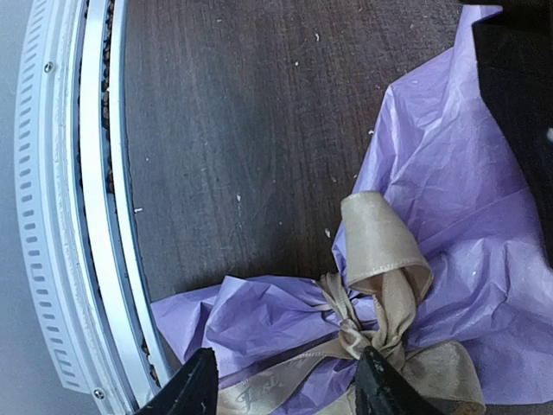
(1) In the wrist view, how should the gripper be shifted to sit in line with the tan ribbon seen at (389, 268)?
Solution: Right 1.3 inches and up 1.4 inches
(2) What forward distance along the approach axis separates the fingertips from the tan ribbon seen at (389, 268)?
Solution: Approx. 0.3 inches
